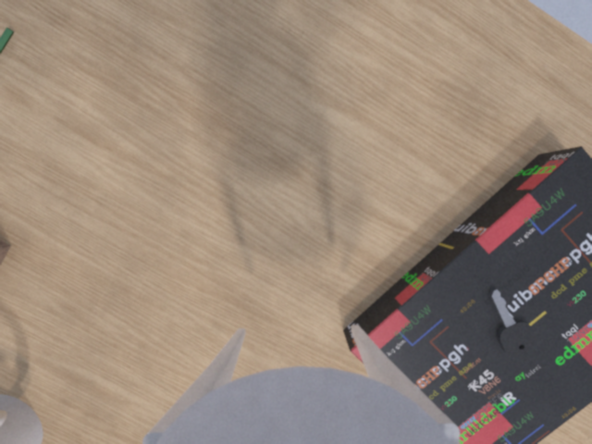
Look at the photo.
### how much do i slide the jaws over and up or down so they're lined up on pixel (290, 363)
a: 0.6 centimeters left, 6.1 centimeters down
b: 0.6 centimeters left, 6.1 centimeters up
a: 0.6 centimeters left, 6.1 centimeters down

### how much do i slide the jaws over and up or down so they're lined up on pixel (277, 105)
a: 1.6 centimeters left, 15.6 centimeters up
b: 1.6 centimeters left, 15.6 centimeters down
a: 1.6 centimeters left, 15.6 centimeters up

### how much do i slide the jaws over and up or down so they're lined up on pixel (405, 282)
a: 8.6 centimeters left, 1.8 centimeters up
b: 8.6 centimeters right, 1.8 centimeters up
b: 8.6 centimeters right, 1.8 centimeters up

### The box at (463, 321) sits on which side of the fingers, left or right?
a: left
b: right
b: right

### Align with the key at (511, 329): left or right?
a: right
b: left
a: right

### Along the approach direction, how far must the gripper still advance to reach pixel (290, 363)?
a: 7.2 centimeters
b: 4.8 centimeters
b: 4.8 centimeters

